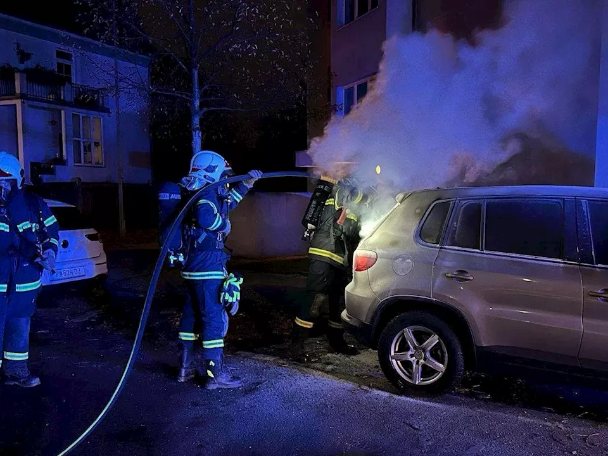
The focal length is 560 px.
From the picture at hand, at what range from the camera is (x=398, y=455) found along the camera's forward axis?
357 centimetres

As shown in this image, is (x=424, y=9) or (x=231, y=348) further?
(x=424, y=9)

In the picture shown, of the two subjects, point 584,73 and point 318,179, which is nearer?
point 318,179

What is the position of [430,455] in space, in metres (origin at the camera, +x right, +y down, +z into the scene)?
(0.81, 1.45, 3.54)

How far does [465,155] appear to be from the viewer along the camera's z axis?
877 cm

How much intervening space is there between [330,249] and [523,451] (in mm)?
2840

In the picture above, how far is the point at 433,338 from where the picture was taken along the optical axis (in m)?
4.41

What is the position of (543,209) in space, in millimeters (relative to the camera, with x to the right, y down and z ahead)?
(1804, -136, 4138)

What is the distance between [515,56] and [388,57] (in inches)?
102

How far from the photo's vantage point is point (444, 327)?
436 centimetres

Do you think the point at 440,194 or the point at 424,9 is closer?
the point at 440,194

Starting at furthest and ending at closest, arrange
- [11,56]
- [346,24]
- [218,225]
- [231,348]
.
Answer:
1. [11,56]
2. [346,24]
3. [231,348]
4. [218,225]

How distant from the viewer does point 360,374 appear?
5.16 meters

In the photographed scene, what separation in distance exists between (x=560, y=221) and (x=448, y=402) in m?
1.65

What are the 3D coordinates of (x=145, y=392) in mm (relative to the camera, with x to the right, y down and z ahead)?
(-1299, 1361, 4696)

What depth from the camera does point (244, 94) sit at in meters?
13.2

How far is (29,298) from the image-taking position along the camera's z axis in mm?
4718

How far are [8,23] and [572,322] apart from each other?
2083cm

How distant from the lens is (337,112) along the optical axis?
13928 mm

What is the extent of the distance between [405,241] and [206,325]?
178cm

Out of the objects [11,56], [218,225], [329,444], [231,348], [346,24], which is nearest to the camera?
[329,444]

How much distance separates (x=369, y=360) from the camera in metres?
5.57

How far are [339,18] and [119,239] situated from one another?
30.5ft
